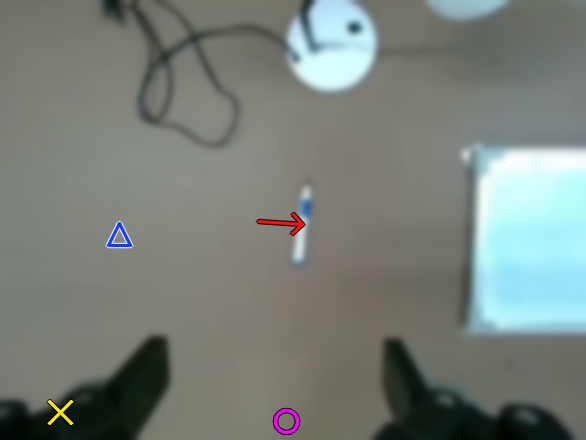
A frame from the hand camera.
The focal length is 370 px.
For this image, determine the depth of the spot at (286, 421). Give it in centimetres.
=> 62.3
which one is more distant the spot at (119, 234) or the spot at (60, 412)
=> spot at (119, 234)
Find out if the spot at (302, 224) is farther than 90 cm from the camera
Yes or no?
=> no
